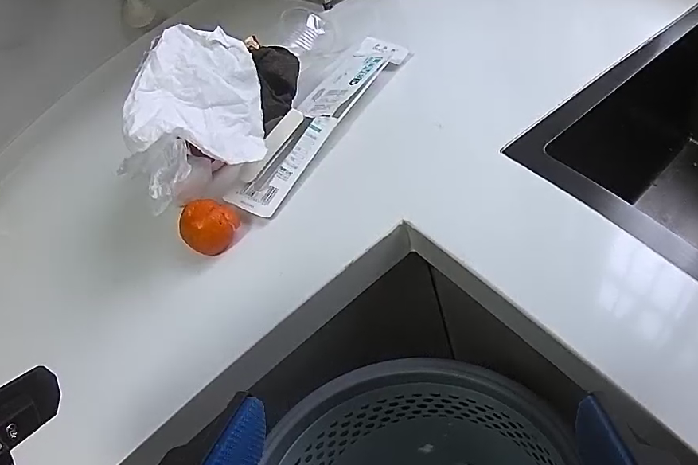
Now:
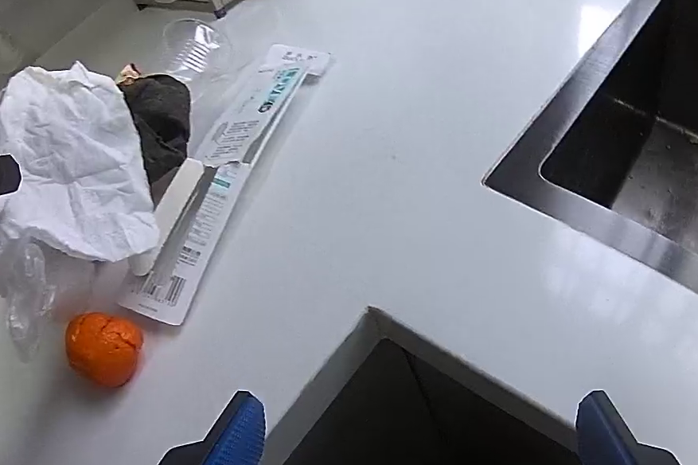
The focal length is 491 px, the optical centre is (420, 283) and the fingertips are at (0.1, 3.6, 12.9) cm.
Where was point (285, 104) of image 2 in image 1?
[368, 81]
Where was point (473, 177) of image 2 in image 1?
[495, 147]
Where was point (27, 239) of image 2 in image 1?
[175, 135]
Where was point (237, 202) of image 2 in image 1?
[324, 143]
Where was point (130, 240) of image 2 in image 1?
[245, 152]
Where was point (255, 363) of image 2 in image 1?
[314, 248]
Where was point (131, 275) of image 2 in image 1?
[239, 181]
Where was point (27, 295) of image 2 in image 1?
[169, 172]
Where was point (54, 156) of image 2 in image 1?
[196, 88]
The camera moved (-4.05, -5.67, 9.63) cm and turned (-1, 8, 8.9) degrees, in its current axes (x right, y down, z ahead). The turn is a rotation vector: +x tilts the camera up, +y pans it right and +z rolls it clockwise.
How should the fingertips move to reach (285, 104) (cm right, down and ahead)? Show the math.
In image 1: (368, 81)
Lens distortion: too large to triangulate
Depth ≈ 30.8 cm
Right of the camera ≈ -9.1 cm
Down from the camera ≈ -12.1 cm
From the fingertips = (right, down, depth) - fingertips = (-9.1, -12.1, 30.8) - (0.1, 3.6, 12.9) = (-9.2, -15.7, 17.9) cm
Between the fingers? no
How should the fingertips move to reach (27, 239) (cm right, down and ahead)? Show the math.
In image 1: (175, 135)
Lens distortion: too large to triangulate
Depth ≈ 17.2 cm
Right of the camera ≈ -18.1 cm
Down from the camera ≈ -2.1 cm
From the fingertips = (right, down, depth) - fingertips = (-18.1, -2.1, 17.2) - (0.1, 3.6, 12.9) = (-18.2, -5.7, 4.3) cm
Between the fingers? no
